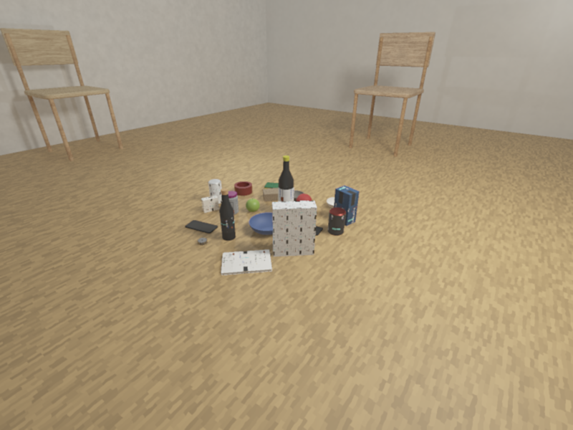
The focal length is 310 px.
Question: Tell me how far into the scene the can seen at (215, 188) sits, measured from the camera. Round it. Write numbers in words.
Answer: One hundred sixty centimetres

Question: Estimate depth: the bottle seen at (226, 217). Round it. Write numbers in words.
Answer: One hundred twenty-eight centimetres

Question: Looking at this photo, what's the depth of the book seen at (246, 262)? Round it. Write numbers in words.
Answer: One hundred eighteen centimetres

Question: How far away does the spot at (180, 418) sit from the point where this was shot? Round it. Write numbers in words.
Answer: Sixty-nine centimetres

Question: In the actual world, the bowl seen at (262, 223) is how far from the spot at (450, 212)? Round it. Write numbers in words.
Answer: Ninety-seven centimetres

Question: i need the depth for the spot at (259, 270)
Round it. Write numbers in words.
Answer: One hundred fifteen centimetres

